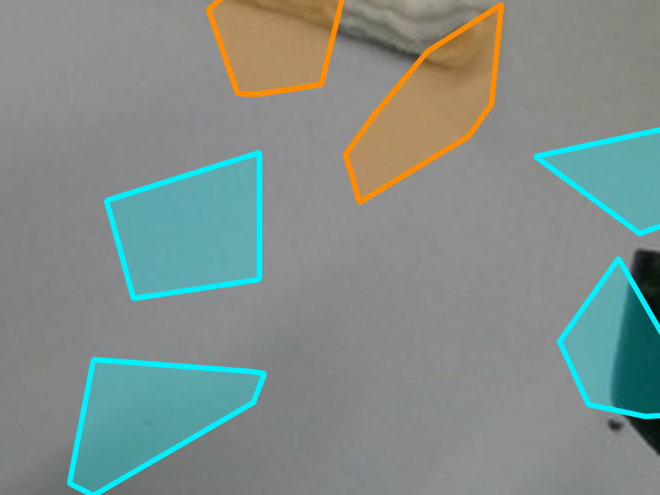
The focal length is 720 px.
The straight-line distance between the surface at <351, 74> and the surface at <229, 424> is 11.7 centimetres.
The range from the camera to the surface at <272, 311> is 15.6 centimetres.
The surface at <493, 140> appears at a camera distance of 21.1 centimetres.
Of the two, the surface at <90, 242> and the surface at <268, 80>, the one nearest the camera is the surface at <90, 242>.
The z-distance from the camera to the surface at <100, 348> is 13.9 centimetres.
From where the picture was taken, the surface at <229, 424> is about 13.8 centimetres away.
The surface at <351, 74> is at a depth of 21.3 centimetres.
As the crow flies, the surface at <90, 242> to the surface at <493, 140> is 11.8 centimetres.
